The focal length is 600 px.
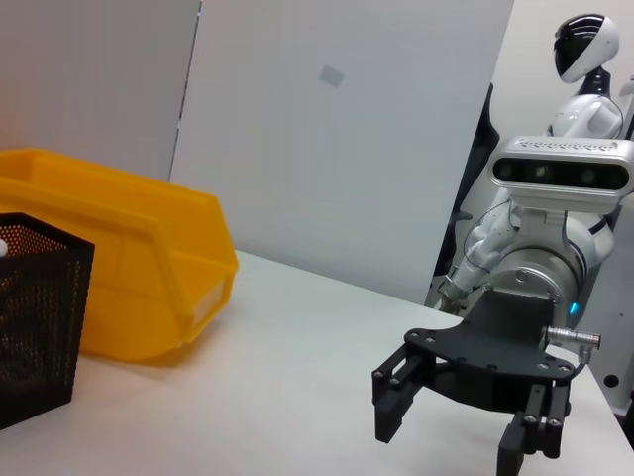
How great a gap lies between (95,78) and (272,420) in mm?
417

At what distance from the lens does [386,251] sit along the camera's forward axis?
33.11 inches

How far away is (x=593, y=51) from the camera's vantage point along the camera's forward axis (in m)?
1.879

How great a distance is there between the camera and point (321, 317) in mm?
665

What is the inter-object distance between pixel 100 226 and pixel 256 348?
188 mm

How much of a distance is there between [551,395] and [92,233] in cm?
31.9

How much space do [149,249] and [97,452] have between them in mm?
140

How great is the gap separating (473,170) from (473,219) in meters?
0.236

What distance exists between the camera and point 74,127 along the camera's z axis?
0.634 metres

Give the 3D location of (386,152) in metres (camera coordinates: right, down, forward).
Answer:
(0.103, -0.119, 0.816)

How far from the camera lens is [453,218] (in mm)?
2322

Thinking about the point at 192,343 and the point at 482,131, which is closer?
the point at 192,343

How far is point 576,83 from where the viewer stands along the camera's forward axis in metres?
2.448

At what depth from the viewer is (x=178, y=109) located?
84.7cm

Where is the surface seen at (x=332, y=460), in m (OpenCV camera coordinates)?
(0.015, 0.148, 0.408)

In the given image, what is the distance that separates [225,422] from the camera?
42.1cm

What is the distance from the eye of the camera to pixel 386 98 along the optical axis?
0.802 meters

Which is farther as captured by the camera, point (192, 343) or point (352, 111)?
point (352, 111)

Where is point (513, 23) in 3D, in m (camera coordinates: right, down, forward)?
(0.818, -0.874, 2.453)

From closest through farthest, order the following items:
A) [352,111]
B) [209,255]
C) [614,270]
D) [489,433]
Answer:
[489,433] < [209,255] < [352,111] < [614,270]

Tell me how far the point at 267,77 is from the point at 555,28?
1997 mm

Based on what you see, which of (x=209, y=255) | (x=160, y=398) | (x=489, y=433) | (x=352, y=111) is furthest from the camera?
(x=352, y=111)

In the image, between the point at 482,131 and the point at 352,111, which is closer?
the point at 352,111
